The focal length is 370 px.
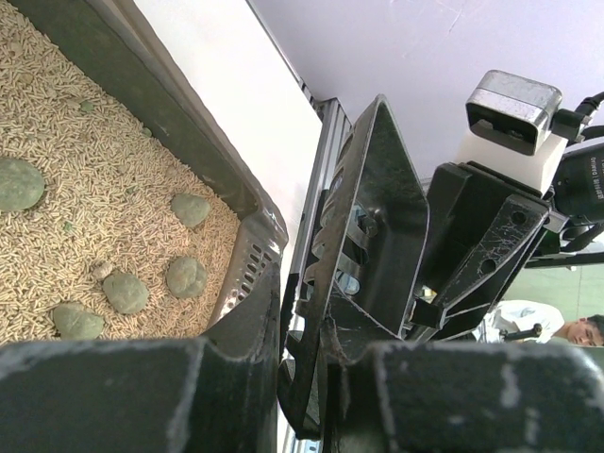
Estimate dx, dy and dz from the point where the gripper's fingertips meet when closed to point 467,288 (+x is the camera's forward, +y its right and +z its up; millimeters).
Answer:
(65, 98, -17)

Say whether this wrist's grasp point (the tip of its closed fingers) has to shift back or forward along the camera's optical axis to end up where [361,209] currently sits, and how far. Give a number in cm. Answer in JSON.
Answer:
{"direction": "forward", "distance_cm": 3.7}

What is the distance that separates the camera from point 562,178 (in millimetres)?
257

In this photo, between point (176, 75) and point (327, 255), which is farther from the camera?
point (176, 75)

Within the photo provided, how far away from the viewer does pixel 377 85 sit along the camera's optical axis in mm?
684

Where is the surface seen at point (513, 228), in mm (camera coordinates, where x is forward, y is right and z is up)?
(211, 121, -1)

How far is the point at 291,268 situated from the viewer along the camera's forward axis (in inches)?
20.34

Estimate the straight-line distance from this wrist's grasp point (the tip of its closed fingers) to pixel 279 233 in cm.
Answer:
20.9

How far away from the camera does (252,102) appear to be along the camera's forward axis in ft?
1.598

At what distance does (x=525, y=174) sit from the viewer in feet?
0.724

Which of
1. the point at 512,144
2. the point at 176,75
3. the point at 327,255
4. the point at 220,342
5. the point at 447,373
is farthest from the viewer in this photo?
the point at 176,75

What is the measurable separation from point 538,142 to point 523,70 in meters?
0.527

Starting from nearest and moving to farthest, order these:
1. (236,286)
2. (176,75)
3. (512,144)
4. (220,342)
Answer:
(220,342) < (512,144) < (176,75) < (236,286)

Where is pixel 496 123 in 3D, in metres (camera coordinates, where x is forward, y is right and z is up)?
(0.212, 0.112, 0.061)

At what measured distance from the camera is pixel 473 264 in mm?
215

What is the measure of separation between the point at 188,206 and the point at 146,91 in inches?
3.84

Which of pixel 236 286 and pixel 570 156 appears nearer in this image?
pixel 570 156

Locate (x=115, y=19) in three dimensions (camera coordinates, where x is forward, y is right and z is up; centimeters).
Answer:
(23.9, -12.5, 13.7)

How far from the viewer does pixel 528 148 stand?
213 mm

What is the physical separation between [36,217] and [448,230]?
272 mm

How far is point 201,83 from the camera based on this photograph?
40.7 cm

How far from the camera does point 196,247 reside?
0.333 meters

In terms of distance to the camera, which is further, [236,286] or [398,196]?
[236,286]

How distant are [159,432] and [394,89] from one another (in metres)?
0.731

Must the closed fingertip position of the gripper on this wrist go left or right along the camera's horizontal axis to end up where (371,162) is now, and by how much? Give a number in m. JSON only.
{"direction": "right", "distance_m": 0.032}

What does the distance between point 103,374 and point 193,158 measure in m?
0.320

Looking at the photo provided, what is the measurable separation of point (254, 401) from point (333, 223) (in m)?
0.078
